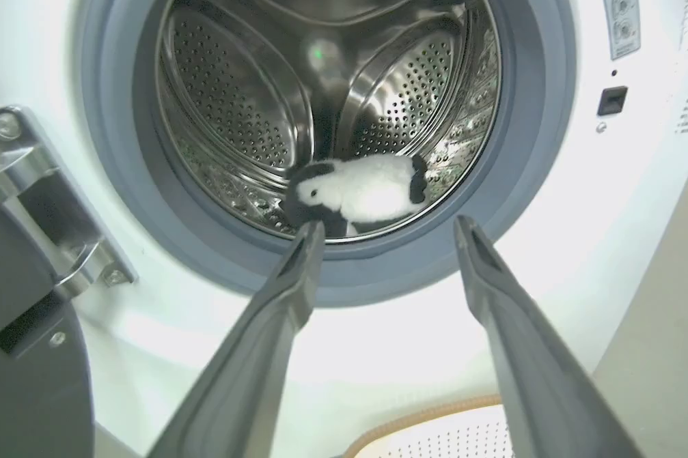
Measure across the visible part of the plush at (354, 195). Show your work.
Physical span ≈ 20.6 cm
Endpoints: (281, 204), (425, 188)
Apparent span = √((425 - 281)² + (204 - 188)²) = 145 px
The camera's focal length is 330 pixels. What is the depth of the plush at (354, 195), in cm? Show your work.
Depth = focal length × physical span / apparent span = 330 × 20.6 / 145 = 46.9 cm
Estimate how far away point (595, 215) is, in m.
0.316
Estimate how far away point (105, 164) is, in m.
0.210
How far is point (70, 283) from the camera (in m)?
0.212
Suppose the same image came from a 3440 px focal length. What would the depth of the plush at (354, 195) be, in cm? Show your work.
Depth = focal length × physical span / apparent span = 3440 × 20.6 / 145 = 488.7 cm
